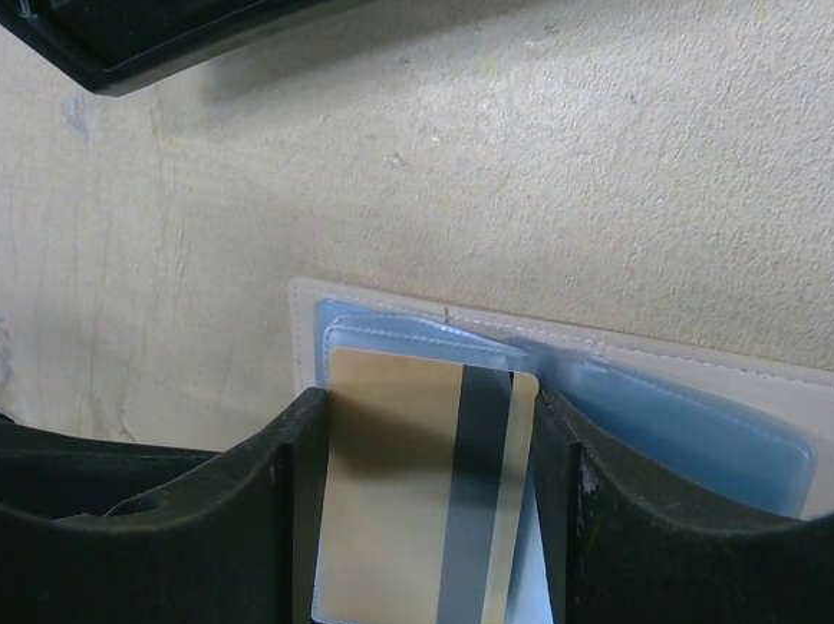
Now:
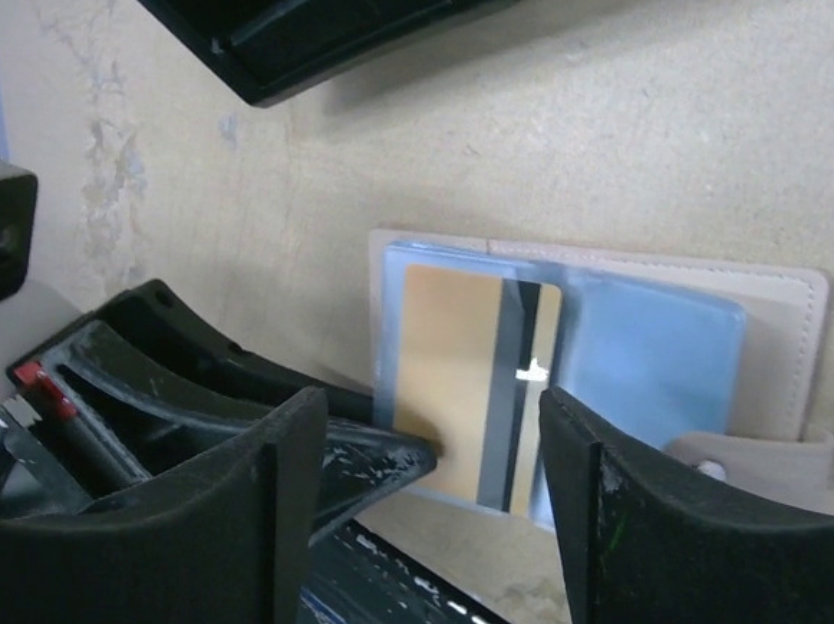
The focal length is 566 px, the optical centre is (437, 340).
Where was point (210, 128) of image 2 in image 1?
[50, 112]
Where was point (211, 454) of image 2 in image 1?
on the gripper
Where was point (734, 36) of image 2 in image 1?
[756, 30]
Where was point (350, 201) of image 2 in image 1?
[245, 217]
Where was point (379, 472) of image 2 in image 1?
hidden
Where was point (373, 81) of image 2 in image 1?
[266, 62]
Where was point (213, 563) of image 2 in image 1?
on the gripper
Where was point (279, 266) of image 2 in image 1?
[158, 291]
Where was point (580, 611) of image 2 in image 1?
on the gripper
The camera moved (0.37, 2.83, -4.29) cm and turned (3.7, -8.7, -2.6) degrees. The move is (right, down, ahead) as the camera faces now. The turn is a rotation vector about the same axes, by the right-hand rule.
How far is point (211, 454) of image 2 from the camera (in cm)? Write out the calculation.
Same point in image 1: it moves with the camera, so can't triangulate
Estimated depth: about 9.8 cm
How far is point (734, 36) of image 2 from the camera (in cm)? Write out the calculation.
Same point in image 1: (756, 30)
Lens distortion: small
Without the rotation = (756, 30) rotated by (-3.7, 8.7, 2.6) degrees = (882, 64)
Shift in x = 882 - 734 = 148 px
Pixels from centre = 882 - 437 = 445 px
Depth = (focal length * move right - pixels from centre * move ahead) / shift = (566 * 0.37 - 445 * (-4.29)) / 148 = (209.42 - (-1909.05)) / 148 = 2118.47 / 148 = 14.3 cm
